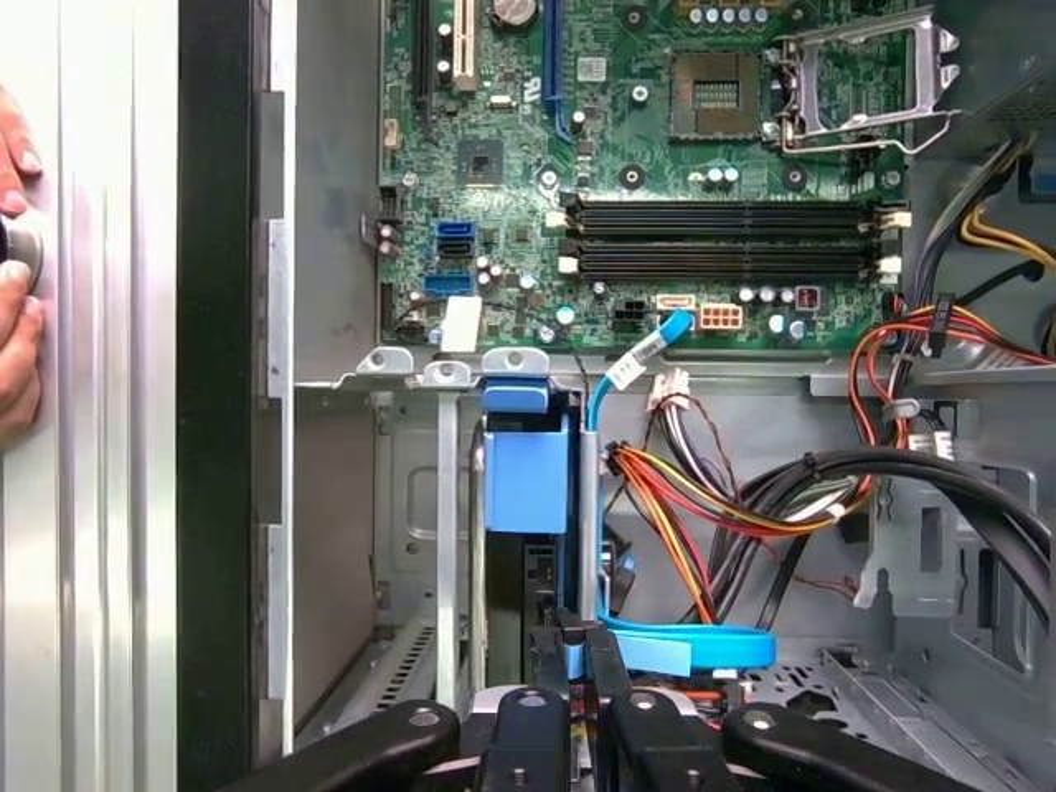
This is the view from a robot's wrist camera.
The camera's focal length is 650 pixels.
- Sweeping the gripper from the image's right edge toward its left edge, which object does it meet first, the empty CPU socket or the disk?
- the empty CPU socket
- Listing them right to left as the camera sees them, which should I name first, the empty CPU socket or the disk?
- the empty CPU socket
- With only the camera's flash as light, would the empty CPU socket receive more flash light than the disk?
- no
